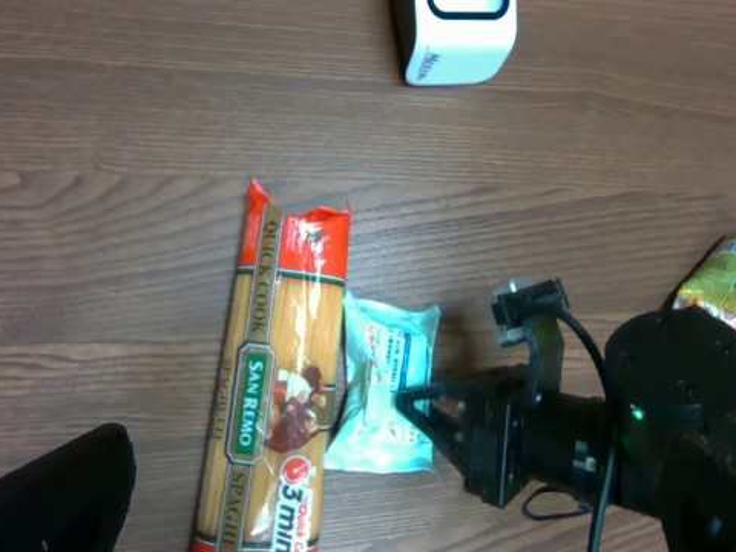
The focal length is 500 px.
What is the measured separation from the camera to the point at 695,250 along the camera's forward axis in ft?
1.588

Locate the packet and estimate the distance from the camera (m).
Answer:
[385,384], 0.364 m

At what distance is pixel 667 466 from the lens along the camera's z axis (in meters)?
0.085

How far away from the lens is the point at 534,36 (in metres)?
0.481

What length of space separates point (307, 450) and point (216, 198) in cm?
20.0

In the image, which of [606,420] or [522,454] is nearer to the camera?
[606,420]

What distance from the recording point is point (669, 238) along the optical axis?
479 millimetres

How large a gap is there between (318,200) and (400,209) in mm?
70

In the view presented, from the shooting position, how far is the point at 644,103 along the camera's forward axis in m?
0.499

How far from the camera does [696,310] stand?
23.0cm

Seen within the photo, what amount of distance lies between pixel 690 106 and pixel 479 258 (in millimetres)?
308

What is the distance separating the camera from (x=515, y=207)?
17.58 inches

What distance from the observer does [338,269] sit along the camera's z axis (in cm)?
37.6

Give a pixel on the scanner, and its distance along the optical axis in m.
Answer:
(456, 36), 0.391 m

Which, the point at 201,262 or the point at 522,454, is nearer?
the point at 522,454

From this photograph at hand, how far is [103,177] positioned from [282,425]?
0.225m

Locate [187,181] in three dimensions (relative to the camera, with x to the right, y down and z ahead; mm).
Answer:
(-138, -72, 387)

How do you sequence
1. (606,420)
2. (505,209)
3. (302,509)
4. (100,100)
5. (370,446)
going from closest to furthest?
1. (606,420)
2. (302,509)
3. (370,446)
4. (100,100)
5. (505,209)

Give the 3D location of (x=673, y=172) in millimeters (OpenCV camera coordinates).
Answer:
(312, -106, 494)
